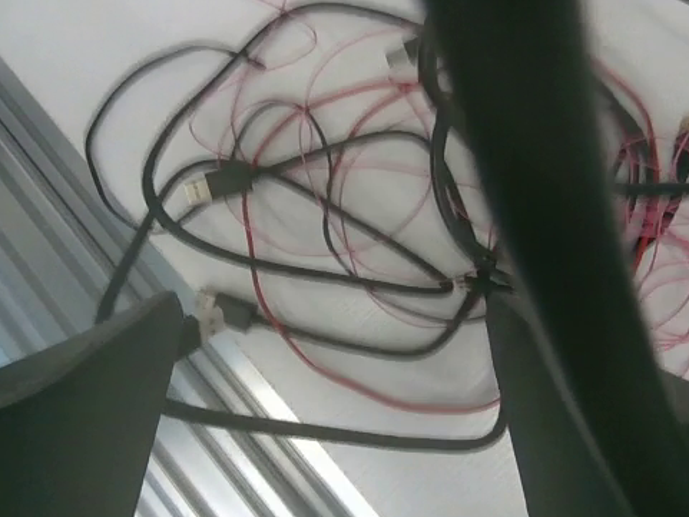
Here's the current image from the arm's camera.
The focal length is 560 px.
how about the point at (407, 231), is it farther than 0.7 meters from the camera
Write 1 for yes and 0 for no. 0
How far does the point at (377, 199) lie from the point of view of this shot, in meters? Looks like 0.37 meters.
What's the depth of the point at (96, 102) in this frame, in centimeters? 40 centimeters from the camera.
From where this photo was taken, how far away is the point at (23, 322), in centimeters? Roughly 39 centimeters.
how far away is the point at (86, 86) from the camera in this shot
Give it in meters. 0.40 meters or so.
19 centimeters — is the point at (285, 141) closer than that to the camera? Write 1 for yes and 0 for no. 0
